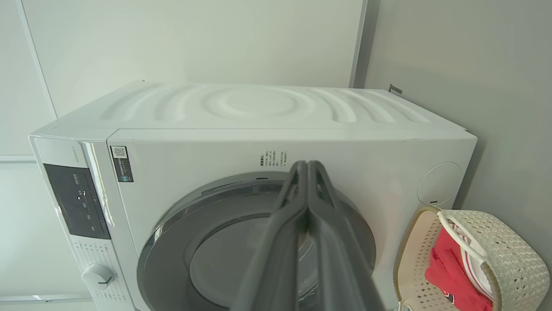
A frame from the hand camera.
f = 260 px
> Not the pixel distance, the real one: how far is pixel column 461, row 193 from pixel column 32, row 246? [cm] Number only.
170.8
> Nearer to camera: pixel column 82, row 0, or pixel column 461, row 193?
pixel column 461, row 193
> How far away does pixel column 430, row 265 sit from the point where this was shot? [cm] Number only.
49.7
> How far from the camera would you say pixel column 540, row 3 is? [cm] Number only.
39.0
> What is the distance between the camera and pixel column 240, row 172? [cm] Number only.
44.7
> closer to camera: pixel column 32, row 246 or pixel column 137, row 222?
pixel column 137, row 222
